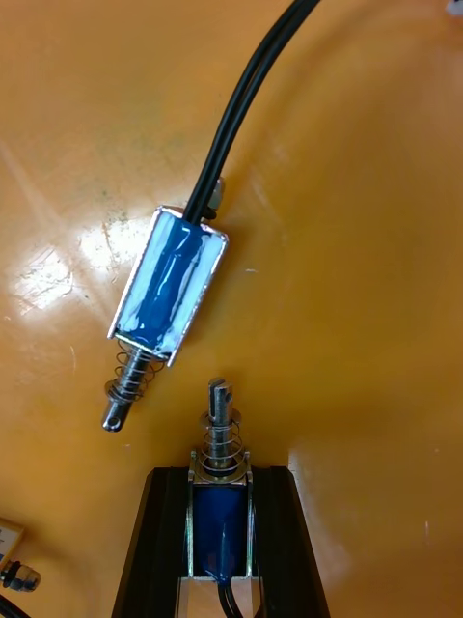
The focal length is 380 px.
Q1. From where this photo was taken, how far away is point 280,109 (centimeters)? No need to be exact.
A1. 8 centimeters.

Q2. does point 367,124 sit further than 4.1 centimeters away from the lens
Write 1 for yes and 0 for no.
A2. 1

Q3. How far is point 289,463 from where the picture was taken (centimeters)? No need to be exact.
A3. 10 centimeters.

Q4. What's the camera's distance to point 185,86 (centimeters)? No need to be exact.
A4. 8 centimeters.

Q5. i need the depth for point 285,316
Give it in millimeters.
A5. 91 millimeters.

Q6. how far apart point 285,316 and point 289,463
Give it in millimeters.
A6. 40 millimeters.

